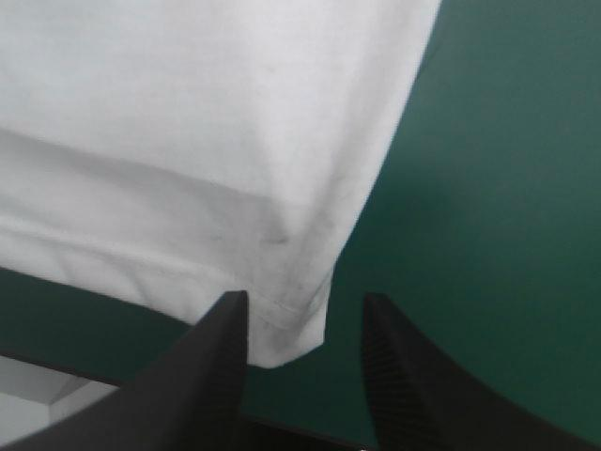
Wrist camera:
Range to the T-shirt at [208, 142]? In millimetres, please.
roughly 147 mm
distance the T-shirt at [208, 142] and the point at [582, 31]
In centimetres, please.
roughly 12 cm
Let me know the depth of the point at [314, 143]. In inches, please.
roughly 6 in
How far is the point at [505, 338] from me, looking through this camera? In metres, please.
roughly 0.17 m
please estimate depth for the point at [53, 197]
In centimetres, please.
roughly 16 cm
